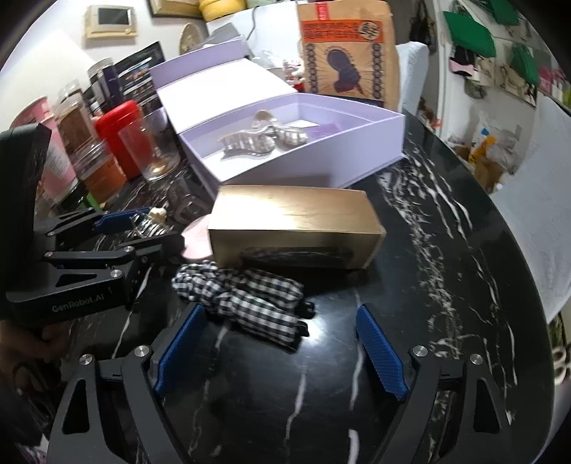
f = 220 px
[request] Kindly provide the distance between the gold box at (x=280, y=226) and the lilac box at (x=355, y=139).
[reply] around 12.9 cm
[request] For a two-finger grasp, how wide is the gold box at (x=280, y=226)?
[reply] around 5.0 cm
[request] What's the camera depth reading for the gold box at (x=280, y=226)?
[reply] around 11.6 cm
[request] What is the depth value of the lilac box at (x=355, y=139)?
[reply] around 17.9 cm
